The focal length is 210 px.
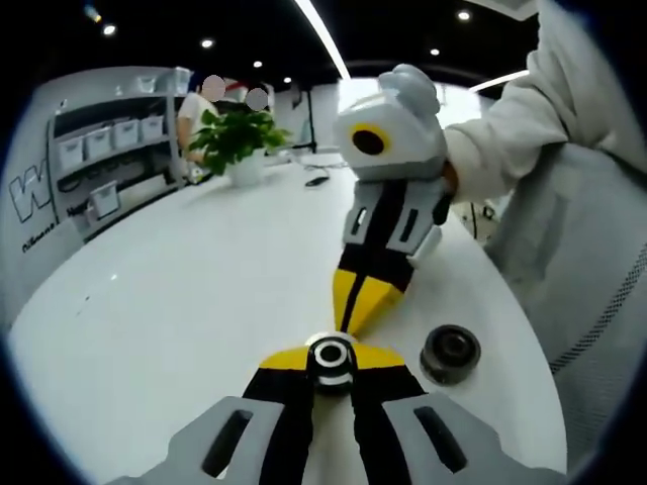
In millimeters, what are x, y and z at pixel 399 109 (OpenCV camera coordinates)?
(44, -86, 108)

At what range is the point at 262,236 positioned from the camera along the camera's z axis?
1.041 ft

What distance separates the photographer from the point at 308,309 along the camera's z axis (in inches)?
7.12

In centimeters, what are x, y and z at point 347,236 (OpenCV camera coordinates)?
(1.4, -0.9, 17.1)

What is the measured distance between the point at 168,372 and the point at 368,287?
0.564 ft

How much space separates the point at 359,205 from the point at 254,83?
485.0cm

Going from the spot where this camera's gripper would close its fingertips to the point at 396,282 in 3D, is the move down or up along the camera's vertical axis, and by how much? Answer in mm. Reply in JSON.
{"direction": "up", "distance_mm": 36}

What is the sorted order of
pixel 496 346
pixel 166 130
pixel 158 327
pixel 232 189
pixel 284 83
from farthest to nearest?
1. pixel 284 83
2. pixel 166 130
3. pixel 232 189
4. pixel 158 327
5. pixel 496 346

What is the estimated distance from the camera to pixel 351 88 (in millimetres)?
3852

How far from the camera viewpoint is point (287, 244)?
29.1 cm

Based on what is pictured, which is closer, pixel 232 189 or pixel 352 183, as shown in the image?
pixel 352 183

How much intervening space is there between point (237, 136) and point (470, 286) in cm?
72.3

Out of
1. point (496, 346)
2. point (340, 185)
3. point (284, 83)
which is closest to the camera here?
point (496, 346)

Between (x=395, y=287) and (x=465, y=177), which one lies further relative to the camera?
(x=465, y=177)

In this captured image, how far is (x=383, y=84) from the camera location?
4.77 inches

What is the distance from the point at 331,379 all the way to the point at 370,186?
14.9 cm

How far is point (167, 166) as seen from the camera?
1967 millimetres

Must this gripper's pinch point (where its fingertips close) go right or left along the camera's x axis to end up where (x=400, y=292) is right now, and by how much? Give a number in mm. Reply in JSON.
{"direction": "right", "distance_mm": 45}

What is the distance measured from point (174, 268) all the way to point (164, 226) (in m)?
0.271

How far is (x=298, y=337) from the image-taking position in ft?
0.503

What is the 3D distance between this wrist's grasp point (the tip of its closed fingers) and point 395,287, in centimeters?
5.5

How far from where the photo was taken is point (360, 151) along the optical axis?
0.456ft

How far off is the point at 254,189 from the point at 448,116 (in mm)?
5135

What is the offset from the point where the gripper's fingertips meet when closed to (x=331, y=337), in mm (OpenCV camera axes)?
(-2, 0, 16)

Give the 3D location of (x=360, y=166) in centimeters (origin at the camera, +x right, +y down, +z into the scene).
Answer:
(2.4, -6.4, 15.8)

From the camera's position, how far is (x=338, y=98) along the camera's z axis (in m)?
3.957
